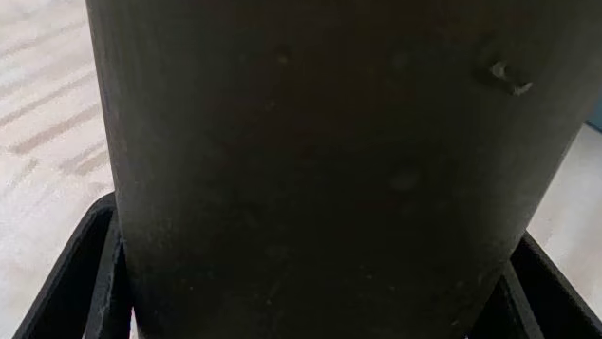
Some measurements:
- What's the depth of the spot at column 554, row 221 in this frame?
- The spot at column 554, row 221 sits about 23.1 centimeters away.
- What is the depth value of the cup seen at column 329, row 168?
- Looks like 5.8 centimeters.
- What is the true 3D distance from the spot at column 288, row 284 to the cup seen at column 329, row 168?
- Around 1.7 centimeters, point to point.
- How far from the camera would you say the spot at column 477, row 67 is?
- Roughly 5.3 centimeters.
- Range to the spot at column 204, row 328?
- About 7.8 centimeters from the camera.
- What's the z-distance of the spot at column 177, row 60 from the camera?
- Depth: 5.6 centimeters.
- How far into the scene is the spot at column 288, row 284, counting from the camera?
- 6.9 centimeters or so.
